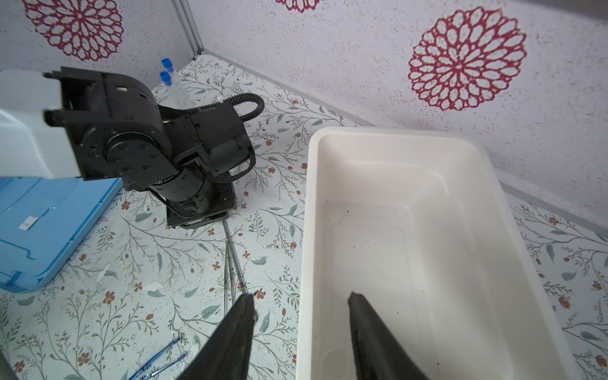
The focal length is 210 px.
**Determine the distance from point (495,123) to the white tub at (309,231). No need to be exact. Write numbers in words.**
forty-five centimetres

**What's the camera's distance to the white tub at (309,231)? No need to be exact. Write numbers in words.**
twenty-three centimetres

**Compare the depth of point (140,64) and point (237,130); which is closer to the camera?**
point (237,130)

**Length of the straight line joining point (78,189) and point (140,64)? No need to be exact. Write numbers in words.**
thirty-eight centimetres

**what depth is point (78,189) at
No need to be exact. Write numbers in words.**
forty-five centimetres

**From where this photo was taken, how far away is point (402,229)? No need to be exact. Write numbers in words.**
forty-one centimetres

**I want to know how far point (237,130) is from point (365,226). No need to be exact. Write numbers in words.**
twenty-nine centimetres

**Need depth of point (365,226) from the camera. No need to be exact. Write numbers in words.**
forty-one centimetres

